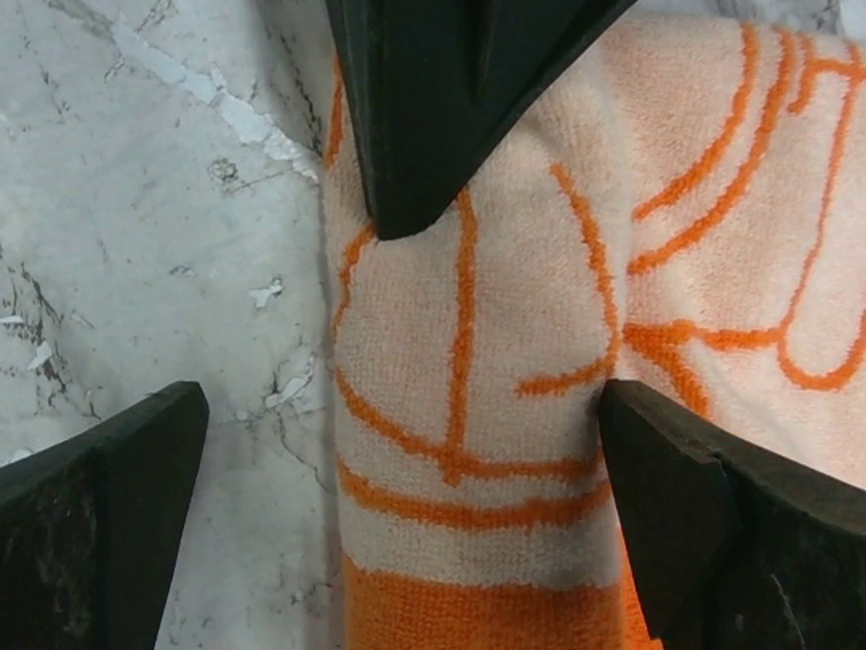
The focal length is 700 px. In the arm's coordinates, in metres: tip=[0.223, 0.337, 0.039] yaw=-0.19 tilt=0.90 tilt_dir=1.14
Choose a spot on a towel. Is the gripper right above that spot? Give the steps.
Towel: at (777, 224)
Where the gripper would land: (400, 392)
Gap right in the image ≈ 0.104 m
Gap up in the image ≈ 0.039 m
Image right, in the arm's axes = (cos(yaw), sin(yaw)) = (cos(-0.19), sin(-0.19)) = (0.982, -0.189)
Image up, in the arm's axes = (-sin(yaw), cos(yaw)) = (0.189, 0.982)
Move = gap right × image right + gap up × image up = 0.104 × (0.982, -0.189) + 0.039 × (0.189, 0.982) = (0.109, 0.019) m
New position = tip + move = (0.223, 0.337) + (0.109, 0.019) = (0.332, 0.356) m
Length of the move = √(0.109² + 0.019²) = 0.111 m
Lined up (within 0.02 m)? 0.111 ≥ 0.02, so no
